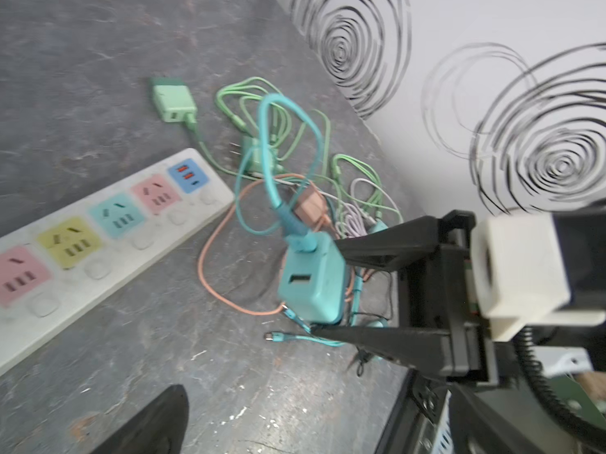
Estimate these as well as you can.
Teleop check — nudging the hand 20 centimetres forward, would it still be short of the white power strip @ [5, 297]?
no

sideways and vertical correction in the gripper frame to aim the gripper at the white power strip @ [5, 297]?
left 23.6 centimetres, down 4.2 centimetres

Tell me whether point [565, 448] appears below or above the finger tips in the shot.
below

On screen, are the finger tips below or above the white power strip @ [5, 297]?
below

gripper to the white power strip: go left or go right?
left

